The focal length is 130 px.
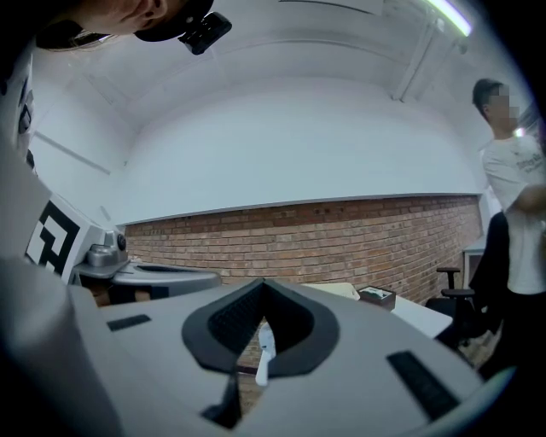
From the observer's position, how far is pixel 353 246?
0.806 m

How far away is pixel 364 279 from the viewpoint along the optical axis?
0.744 metres

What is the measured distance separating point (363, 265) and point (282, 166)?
2.950 feet

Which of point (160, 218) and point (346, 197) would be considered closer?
point (346, 197)

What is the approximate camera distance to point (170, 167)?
3.155ft

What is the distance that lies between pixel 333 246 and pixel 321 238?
10.6 centimetres

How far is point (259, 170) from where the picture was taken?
847 millimetres

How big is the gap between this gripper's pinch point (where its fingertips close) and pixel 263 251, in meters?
0.806

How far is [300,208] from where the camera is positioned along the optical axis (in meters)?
0.911

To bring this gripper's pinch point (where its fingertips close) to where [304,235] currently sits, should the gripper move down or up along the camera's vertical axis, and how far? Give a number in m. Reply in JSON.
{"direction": "down", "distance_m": 0.065}

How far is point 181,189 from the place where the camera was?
2.983ft

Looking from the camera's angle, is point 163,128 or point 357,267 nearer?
point 357,267

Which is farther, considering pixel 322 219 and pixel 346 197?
pixel 322 219

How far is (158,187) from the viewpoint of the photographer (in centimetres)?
95.9

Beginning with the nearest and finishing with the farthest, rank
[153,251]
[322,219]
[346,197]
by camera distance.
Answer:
[346,197] → [322,219] → [153,251]

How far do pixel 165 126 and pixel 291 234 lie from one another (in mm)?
1821

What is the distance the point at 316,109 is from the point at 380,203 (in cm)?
97.0

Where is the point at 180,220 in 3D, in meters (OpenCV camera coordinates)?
(-0.798, 0.022, 1.039)

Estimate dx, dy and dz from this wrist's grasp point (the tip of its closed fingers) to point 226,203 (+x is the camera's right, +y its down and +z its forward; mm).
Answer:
(-275, -152, 734)

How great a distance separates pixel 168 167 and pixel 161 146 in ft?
1.218

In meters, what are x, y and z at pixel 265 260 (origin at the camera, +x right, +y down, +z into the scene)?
(-0.019, 0.298, 0.876)

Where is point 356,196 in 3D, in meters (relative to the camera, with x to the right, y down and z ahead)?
(0.578, -0.142, 0.747)

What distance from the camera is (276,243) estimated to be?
888mm

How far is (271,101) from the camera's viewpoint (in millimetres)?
951

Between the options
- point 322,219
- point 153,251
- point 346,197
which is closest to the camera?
point 346,197

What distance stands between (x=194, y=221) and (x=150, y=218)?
449 mm

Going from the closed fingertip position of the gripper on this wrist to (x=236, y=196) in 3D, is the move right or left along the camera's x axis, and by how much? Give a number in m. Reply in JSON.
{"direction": "left", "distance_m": 0.205}
